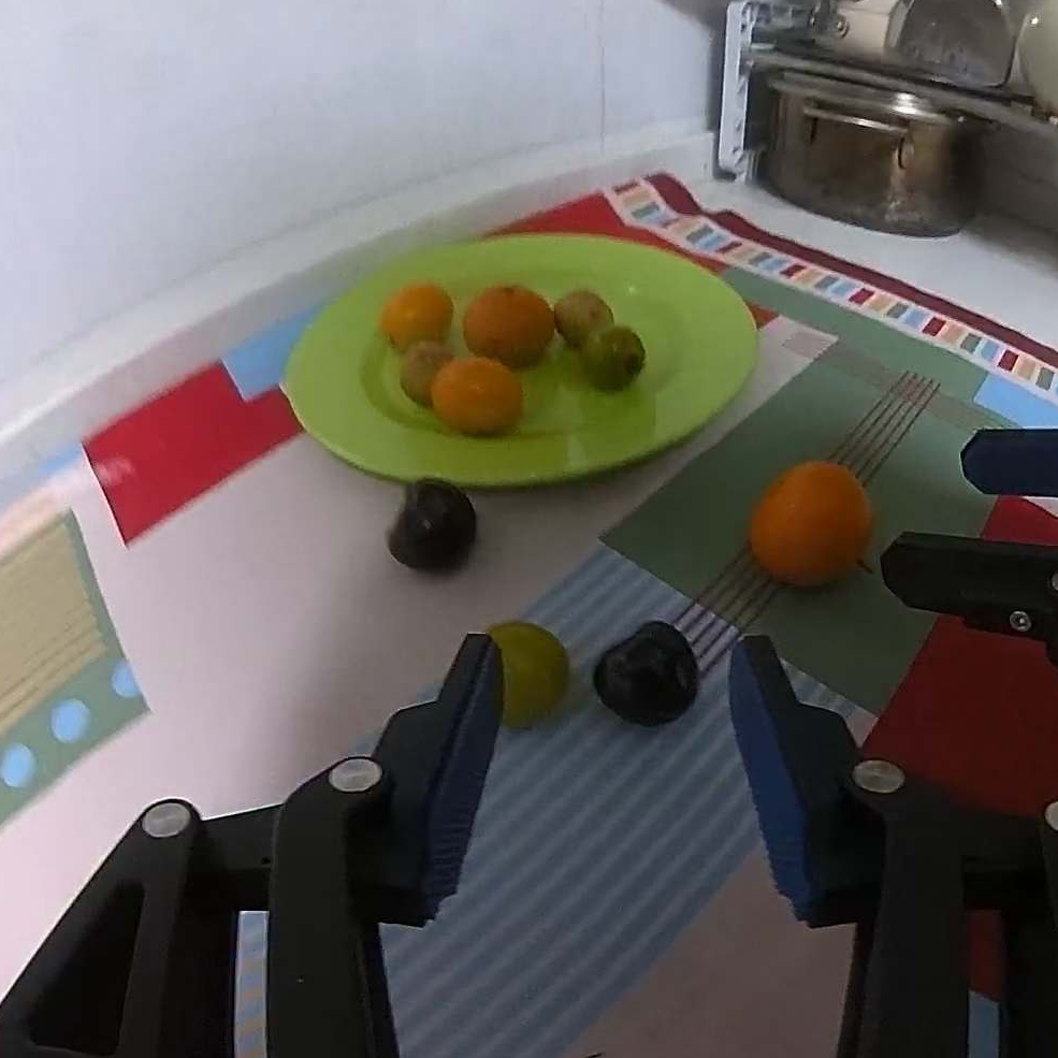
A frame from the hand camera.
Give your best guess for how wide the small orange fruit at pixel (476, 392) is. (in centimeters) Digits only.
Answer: 3.5
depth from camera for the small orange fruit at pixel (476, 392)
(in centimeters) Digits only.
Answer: 24.3
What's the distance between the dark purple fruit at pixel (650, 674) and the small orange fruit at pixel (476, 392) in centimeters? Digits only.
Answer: 13.0
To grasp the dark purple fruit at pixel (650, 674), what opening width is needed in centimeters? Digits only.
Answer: 2.7
